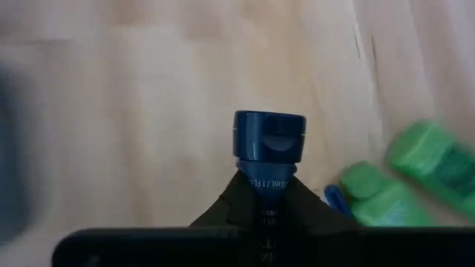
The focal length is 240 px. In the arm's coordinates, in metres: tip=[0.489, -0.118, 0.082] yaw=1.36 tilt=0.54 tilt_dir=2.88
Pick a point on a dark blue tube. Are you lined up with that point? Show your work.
Dark blue tube: at (269, 133)
Where the gripper would land: (252, 179)
Offset right in the image ≈ 0.000 m
Offset up in the image ≈ 0.014 m
Image right, in the arm's axes = (cos(yaw), sin(yaw)) = (cos(1.36), sin(1.36)) = (0.209, 0.978)
Image up, in the arm's axes = (-sin(yaw), cos(yaw)) = (-0.978, 0.209)
Move = offset right × image right + offset up × image up = 0.000 × (0.209, 0.978) + 0.014 × (-0.978, 0.209) = (-0.014, 0.003) m
Goal = tip + move = (0.489, -0.118) + (-0.014, 0.003) = (0.475, -0.115) m
Length of the move = √((-0.014)² + 0.003²) = 0.014 m
Lined up (within 0.02 m)? 0.014 < 0.02, so yes
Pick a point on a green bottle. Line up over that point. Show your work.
Green bottle: at (427, 156)
Where the gripper would land: (252, 179)
Offset right in the image ≈ 0.111 m
Offset up in the image ≈ 0.013 m
Image right, in the arm's axes = (cos(yaw), sin(yaw)) = (cos(1.36), sin(1.36)) = (0.209, 0.978)
Image up, in the arm's axes = (-sin(yaw), cos(yaw)) = (-0.978, 0.209)
Move = offset right × image right + offset up × image up = 0.111 × (0.209, 0.978) + 0.013 × (-0.978, 0.209) = (0.010, 0.111) m
Goal = tip + move = (0.489, -0.118) + (0.010, 0.111) = (0.499, -0.007) m
Length of the move = √(0.010² + 0.111²) = 0.111 m
Lined up before the move (within 0.02 m)? 0.111 ≥ 0.02, so no
